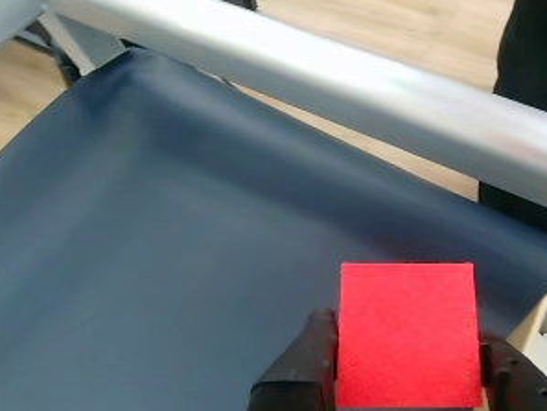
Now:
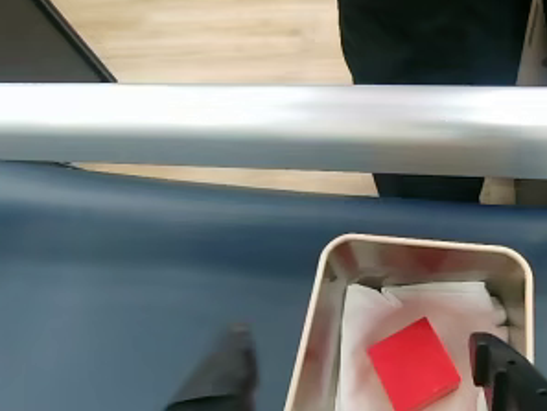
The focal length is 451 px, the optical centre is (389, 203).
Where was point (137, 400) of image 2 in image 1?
[273, 344]
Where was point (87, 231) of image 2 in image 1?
[262, 166]
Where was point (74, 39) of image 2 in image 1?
out of view
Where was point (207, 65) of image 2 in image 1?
[340, 17]
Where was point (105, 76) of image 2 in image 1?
out of view
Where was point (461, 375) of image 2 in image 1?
out of view
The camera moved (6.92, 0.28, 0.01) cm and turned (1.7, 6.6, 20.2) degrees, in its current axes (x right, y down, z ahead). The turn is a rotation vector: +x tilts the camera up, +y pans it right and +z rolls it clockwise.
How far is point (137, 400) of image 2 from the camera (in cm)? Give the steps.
Match in image 1: (273, 344)
Lens distortion: small
With the camera's turn undone = (273, 344) rotated by (-1.7, -6.6, -20.2) degrees = (277, 405)
Shift in x = 277 - 137 = 140 px
Pixels from centre = 277 - 389 = -112 px
Depth = (focal length · move right - pixels from centre · move ahead) / shift = (451 · 6.92 - (-112) · 0.01) / 140 = (3120.92 - (-1.12)) / 140 = 3122.04 / 140 = 22.3 cm
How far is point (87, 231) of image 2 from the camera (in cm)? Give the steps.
Match in image 1: (262, 166)
Lens distortion: small
With the camera's turn undone = (262, 166) rotated by (-1.7, -6.6, -20.2) degrees = (202, 235)
Shift in x = 202 - 87 = 115 px
Pixels from centre = 202 - 389 = -187 px
Depth = (focal length · move right - pixels from centre · move ahead) / shift = (451 · 6.92 - (-187) · 0.01) / 115 = (3120.92 - (-1.87)) / 115 = 3122.79 / 115 = 27.2 cm
